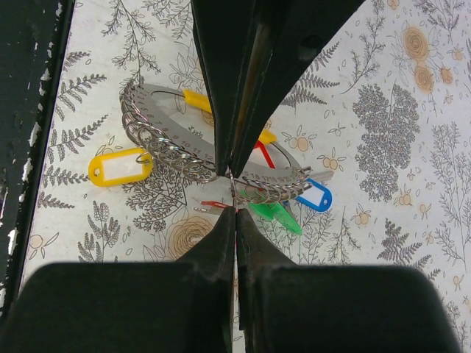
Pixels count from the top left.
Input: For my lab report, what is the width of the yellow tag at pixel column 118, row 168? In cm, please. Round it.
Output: 2
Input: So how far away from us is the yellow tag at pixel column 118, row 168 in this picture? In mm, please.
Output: 191
